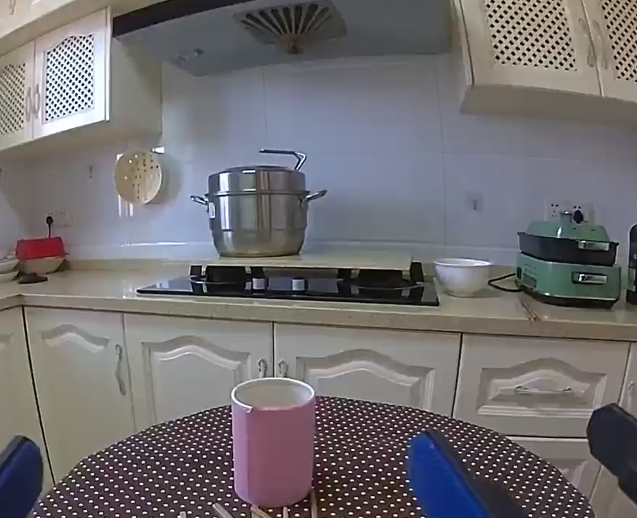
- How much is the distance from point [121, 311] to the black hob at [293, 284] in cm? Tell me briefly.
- About 44.9 centimeters, straight-line.
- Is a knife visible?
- No.
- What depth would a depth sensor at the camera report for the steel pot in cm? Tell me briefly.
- The depth is 119.7 centimeters.
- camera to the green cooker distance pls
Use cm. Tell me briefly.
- 94.1 centimeters or so.
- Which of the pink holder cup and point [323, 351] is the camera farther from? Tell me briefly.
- I think point [323, 351].
